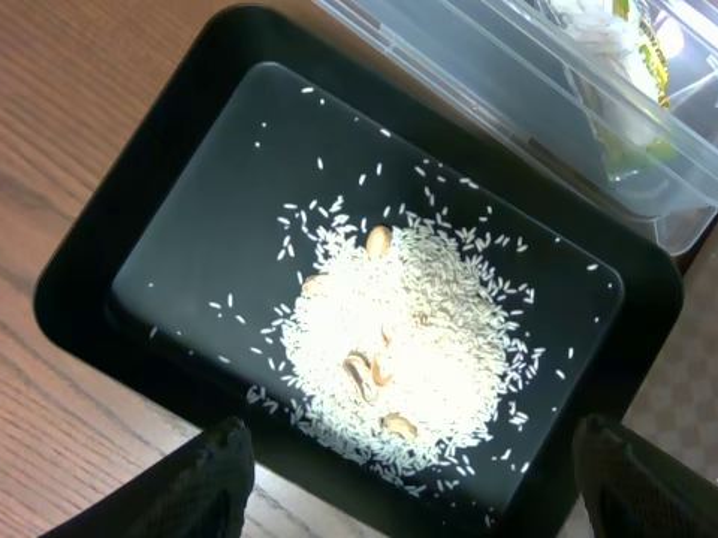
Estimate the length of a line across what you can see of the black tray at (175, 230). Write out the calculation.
Actual size ≈ 19.3 cm
Opposite edges: (263, 463), (464, 132)
Apparent size = √((464 − 263)² + (463 − 132)²) = 387 px
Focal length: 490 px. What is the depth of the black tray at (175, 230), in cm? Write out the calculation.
Distance = focal length × actual size ÷ apparent size = 490 × 19.3 ÷ 387 = 24.4 cm
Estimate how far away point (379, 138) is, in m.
0.271
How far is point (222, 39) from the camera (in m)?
0.240
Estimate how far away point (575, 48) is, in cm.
17.8
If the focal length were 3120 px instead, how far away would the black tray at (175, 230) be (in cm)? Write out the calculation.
Distance = focal length × actual size ÷ apparent size = 3120 × 19.3 ÷ 387 = 155.6 cm
